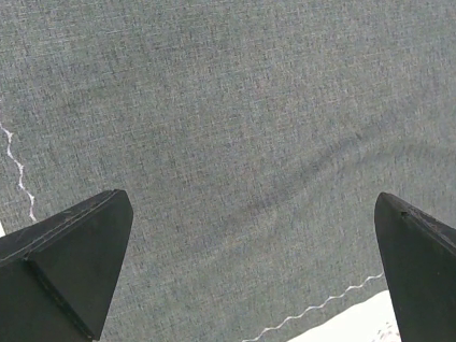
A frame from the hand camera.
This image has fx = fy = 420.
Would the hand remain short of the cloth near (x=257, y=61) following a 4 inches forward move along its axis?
yes
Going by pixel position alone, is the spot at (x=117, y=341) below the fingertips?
yes
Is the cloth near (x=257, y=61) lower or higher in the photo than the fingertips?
higher
